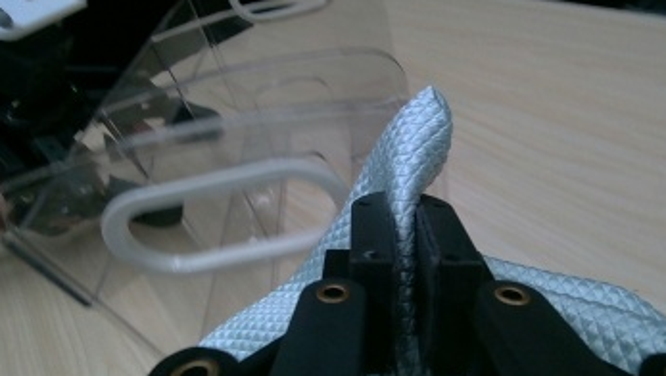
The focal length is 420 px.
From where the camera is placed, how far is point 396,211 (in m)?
0.095

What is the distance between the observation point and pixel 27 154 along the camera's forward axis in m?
0.231

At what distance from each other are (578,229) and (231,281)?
0.216 meters

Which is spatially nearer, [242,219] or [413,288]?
[413,288]

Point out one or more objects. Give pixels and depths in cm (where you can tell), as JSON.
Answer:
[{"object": "cloth", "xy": [421, 139], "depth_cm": 9.9}, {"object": "organizer", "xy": [238, 110]}]

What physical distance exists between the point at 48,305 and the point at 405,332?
0.980 feet

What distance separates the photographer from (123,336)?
0.259m

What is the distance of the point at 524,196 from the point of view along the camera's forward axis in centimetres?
26.5

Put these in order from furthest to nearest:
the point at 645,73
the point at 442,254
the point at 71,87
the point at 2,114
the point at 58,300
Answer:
the point at 645,73
the point at 58,300
the point at 71,87
the point at 2,114
the point at 442,254

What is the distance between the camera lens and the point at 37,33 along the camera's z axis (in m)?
0.232

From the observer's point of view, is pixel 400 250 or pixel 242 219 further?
pixel 242 219

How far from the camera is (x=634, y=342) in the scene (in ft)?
0.207

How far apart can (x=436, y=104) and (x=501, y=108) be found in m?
0.265

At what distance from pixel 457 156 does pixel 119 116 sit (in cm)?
23.4

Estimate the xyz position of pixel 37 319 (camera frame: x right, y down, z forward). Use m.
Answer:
(-0.197, 0.088, 0.287)

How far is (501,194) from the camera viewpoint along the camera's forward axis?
0.271 m

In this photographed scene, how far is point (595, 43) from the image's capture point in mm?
378

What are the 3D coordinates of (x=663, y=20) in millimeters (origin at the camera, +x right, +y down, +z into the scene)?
(316, -161, 381)
